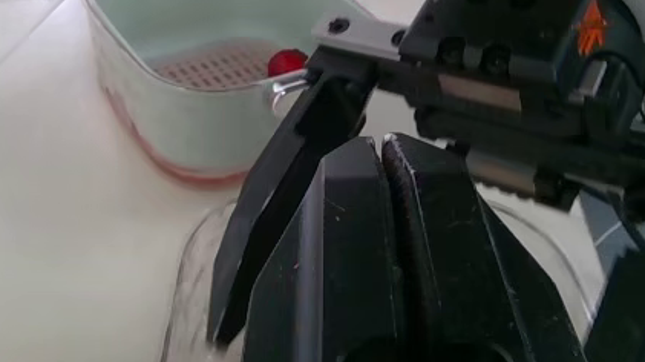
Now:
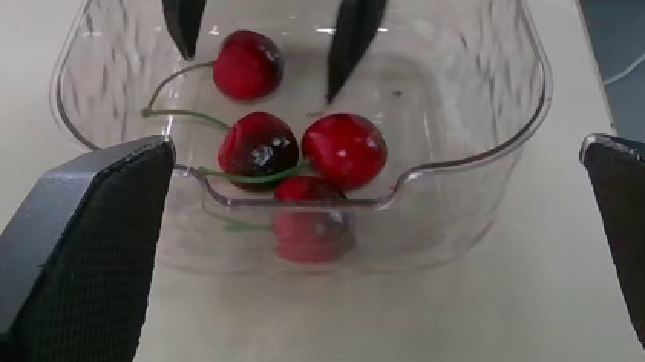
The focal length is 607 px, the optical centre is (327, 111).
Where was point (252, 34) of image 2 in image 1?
hidden
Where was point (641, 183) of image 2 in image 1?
on the gripper
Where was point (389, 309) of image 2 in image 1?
out of view
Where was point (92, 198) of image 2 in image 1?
on the gripper
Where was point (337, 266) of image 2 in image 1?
out of view
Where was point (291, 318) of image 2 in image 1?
out of view
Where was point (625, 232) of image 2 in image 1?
on the gripper
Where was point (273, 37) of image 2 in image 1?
hidden
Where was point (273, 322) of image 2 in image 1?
out of view
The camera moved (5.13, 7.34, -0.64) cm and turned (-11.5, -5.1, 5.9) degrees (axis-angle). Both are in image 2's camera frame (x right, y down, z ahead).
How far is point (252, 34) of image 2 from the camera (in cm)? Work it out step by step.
Match in image 1: hidden, so can't triangulate
Depth ≈ 26.9 cm
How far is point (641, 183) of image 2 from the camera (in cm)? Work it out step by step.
Match in image 1: it moves with the camera, so can't triangulate
Depth ≈ 8.3 cm
